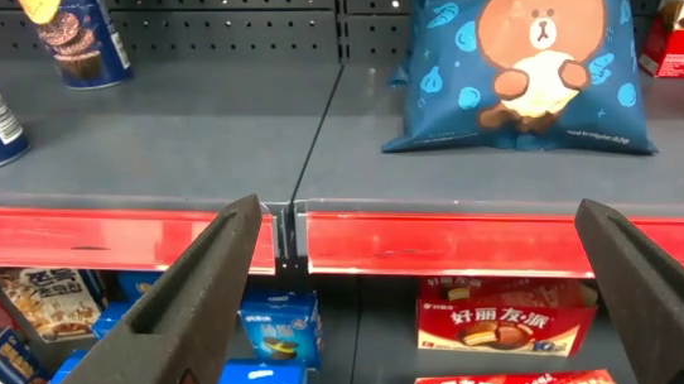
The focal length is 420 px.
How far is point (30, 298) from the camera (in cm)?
62.7
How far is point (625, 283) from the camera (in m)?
0.099
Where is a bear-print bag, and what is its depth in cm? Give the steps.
Position in the image: (521, 65)
Edges: (406, 72), (637, 75)
Size in the image = √((637 − 406)² + (75 − 72)²) = 231 px
Actual size ≈ 17.1 cm
Distance = focal length × actual size ÷ size in the image = 420 × 17.1 ÷ 231 = 31.1 cm
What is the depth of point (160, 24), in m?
0.492
